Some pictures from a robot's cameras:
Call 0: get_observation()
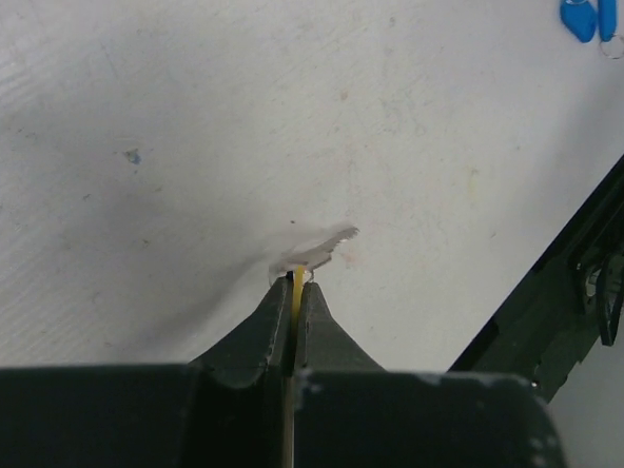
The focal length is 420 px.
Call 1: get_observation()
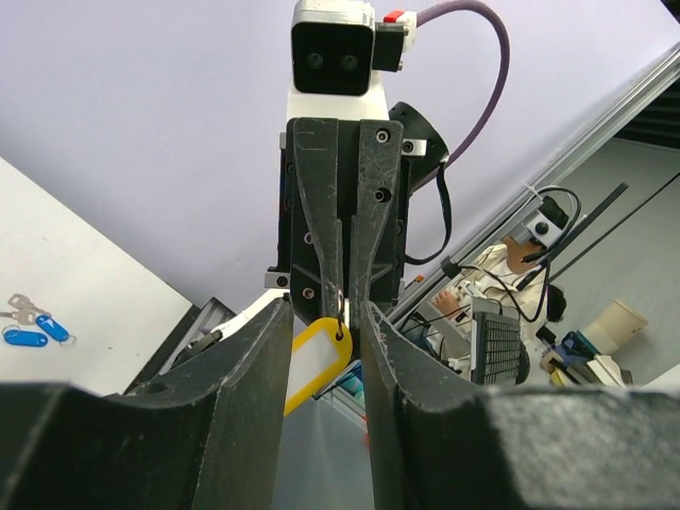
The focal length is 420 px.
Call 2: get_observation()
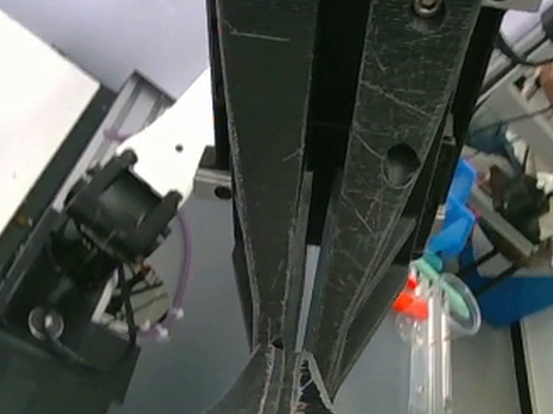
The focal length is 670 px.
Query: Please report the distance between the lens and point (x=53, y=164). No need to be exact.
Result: Approximately 686 mm.
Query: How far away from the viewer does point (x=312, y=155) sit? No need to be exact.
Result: Maybe 168 mm.
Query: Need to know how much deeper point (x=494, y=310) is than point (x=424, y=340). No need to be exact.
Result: 1695 mm.
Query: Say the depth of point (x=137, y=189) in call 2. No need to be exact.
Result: It's roughly 527 mm from the lens.
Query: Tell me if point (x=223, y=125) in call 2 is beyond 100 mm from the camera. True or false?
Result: True.
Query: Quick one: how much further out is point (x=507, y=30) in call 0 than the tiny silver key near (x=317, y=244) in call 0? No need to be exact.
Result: That's about 45 mm.
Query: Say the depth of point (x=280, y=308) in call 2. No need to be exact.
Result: It's roughly 153 mm from the lens.
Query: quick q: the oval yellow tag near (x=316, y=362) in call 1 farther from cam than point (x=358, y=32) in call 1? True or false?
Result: False.
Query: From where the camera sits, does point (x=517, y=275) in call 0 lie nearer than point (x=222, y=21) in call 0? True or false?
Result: False.
